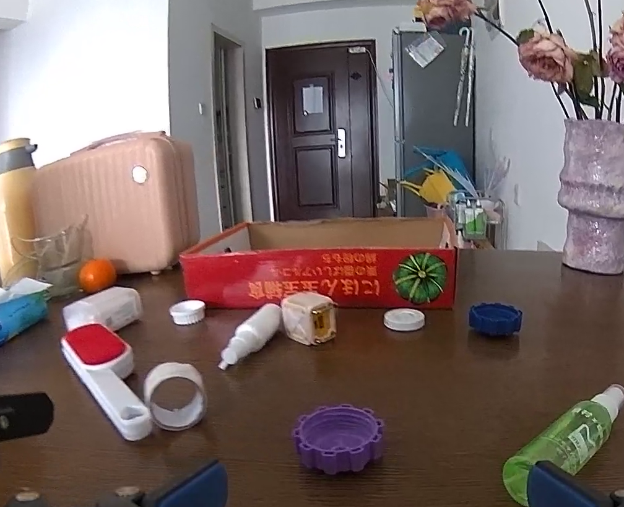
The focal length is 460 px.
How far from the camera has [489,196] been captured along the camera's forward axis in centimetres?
250.1

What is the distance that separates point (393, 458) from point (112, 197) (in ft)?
2.162

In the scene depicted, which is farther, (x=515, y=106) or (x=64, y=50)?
(x=64, y=50)

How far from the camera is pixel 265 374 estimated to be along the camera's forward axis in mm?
378

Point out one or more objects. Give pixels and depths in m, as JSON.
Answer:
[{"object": "purple cap", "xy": [338, 438], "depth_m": 0.260}, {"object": "cream cube", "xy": [309, 317], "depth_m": 0.418}, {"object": "green spray bottle", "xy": [566, 441], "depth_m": 0.204}, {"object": "blue cap", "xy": [495, 319], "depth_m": 0.405}, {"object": "small white bottle", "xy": [254, 333], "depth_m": 0.415}, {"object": "red cardboard box", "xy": [316, 277], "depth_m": 0.516}]

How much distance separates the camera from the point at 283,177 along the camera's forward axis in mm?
5091

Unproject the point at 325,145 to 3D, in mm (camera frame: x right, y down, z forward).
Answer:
(119, -1180, 4945)

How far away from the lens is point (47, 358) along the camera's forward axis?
462 mm

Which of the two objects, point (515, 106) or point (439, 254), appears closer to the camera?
point (439, 254)

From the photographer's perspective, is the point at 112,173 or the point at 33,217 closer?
the point at 112,173

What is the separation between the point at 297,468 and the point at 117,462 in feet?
0.419

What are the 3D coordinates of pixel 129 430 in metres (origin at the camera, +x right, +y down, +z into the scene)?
(-0.133, 0.116, 0.289)

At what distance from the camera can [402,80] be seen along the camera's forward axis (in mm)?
3043

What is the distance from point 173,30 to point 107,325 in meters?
2.956

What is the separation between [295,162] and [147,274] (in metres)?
4.385

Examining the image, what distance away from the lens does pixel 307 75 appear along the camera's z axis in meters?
4.802

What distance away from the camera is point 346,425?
0.269 m

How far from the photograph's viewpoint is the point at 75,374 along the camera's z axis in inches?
16.34
